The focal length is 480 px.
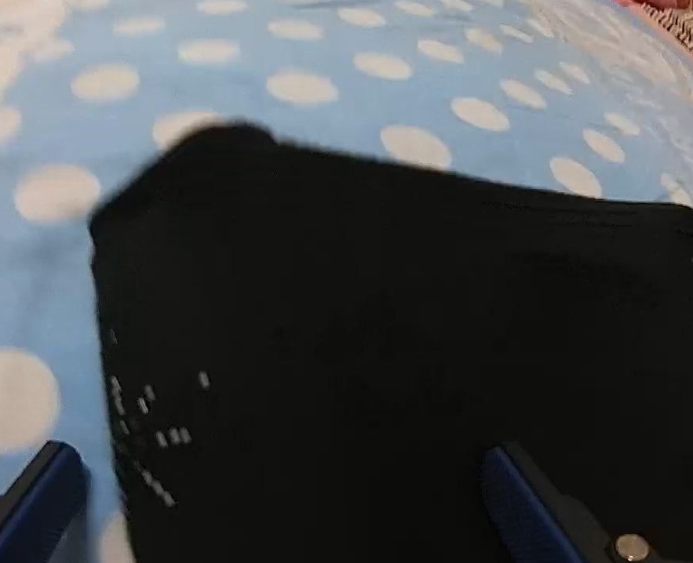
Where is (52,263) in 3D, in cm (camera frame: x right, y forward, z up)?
(-8.7, 12.4, 0.7)

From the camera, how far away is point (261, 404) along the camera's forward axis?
0.328 feet

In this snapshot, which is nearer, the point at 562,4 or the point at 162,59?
the point at 162,59

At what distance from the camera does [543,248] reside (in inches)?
5.34

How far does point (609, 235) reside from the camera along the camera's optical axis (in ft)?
0.47

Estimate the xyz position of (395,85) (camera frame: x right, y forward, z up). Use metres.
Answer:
(0.026, 0.223, 0.096)

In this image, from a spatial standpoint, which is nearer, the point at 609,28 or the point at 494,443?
the point at 494,443

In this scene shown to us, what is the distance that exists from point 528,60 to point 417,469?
30.3 cm

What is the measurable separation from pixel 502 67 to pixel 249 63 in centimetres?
16.3

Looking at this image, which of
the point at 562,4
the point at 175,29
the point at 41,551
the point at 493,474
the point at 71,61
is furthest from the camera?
the point at 562,4

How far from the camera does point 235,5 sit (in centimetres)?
25.5

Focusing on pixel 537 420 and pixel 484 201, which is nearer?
pixel 537 420

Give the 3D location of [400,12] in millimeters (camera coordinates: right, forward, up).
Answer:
(43, 297, 186)

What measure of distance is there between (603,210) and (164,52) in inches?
8.05

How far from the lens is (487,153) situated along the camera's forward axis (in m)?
0.20

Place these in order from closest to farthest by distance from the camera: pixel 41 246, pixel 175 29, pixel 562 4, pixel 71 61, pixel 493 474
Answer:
pixel 493 474 < pixel 41 246 < pixel 71 61 < pixel 175 29 < pixel 562 4

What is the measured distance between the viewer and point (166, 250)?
114mm

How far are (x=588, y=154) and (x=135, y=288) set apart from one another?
0.766 ft

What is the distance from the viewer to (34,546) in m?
0.07

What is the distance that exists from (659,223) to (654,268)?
2.4 centimetres

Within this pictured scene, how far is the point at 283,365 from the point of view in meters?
0.10

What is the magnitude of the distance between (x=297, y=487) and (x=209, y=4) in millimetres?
275

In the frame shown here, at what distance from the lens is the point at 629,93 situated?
0.33 meters
